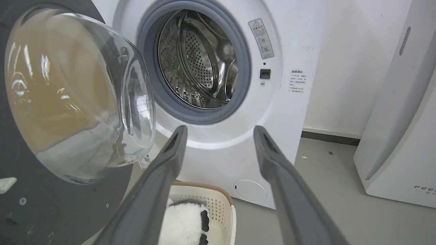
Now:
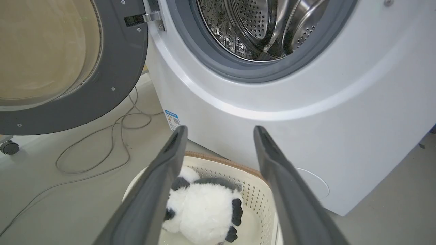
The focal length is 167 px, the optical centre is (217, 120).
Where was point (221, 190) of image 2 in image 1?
[191, 206]
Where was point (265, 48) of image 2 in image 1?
[214, 94]
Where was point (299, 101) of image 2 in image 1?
[235, 133]
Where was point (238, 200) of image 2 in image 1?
[205, 211]
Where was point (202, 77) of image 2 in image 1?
[169, 122]
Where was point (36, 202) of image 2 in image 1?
out of view
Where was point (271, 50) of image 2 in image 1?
[218, 95]
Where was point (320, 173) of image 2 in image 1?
[258, 180]
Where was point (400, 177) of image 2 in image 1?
[318, 177]
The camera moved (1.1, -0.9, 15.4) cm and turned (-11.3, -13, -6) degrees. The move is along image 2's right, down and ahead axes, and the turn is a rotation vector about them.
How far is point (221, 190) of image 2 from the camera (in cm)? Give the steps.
Same point in image 1: (191, 206)
Lens distortion: small
With the camera's turn undone = (191, 206) rotated by (11.3, 13, 6) degrees = (223, 166)
Disparity in y = 166 − 190 = -24 px
Pixels from centre = 166 − 120 = 46 px
Depth = (focal length × move down − pixels from centre × move ahead) ÷ disparity = (167 × (-0.9) − 46 × 15.4) ÷ (-24) = (-150.3 − 708.4) ÷ (-24) = -858.7 ÷ (-24) = 35.8 cm
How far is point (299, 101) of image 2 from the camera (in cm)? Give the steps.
Same point in image 1: (235, 133)
Lens distortion: small
With the camera's turn undone = (235, 133) rotated by (11.3, 13, 6) degrees = (275, 104)
Disparity in x = 275 − 299 = -24 px
Pixels from centre = 275 − 217 = 58 px
Depth = (focal length × move right − pixels from centre × move ahead) ÷ disparity = (167 × 1.1 − 58 × 15.4) ÷ (-24) = (183.7 − 893.2) ÷ (-24) = -709.5 ÷ (-24) = 29.6 cm
